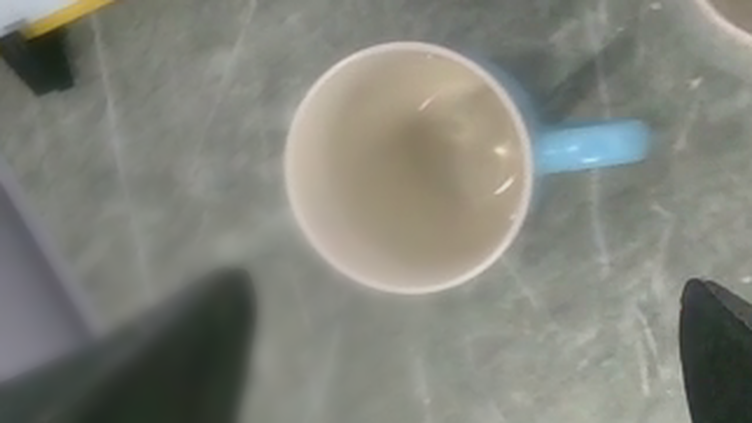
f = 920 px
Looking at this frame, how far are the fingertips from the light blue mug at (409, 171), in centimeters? about 25.5 centimetres
